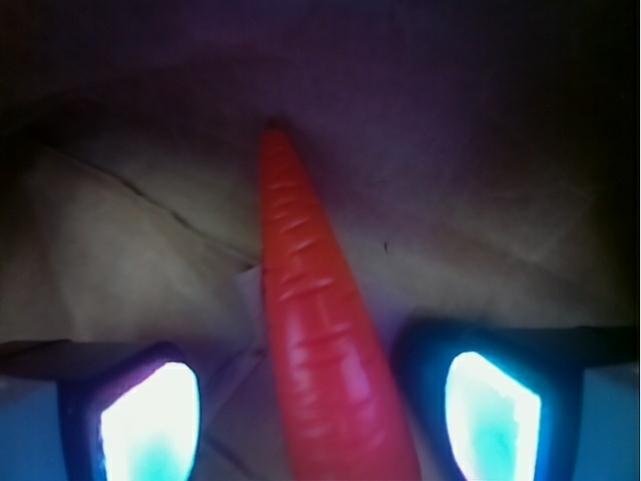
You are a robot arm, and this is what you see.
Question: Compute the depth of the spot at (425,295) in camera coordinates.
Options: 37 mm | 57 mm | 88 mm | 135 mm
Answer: 88 mm

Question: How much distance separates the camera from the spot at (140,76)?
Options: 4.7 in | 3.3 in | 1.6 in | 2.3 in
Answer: 3.3 in

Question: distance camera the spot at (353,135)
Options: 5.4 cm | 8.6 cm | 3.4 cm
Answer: 8.6 cm

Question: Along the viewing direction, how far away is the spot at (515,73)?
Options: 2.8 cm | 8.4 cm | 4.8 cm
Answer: 8.4 cm

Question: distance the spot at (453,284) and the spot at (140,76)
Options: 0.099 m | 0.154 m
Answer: 0.099 m

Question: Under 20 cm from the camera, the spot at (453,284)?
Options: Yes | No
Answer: Yes

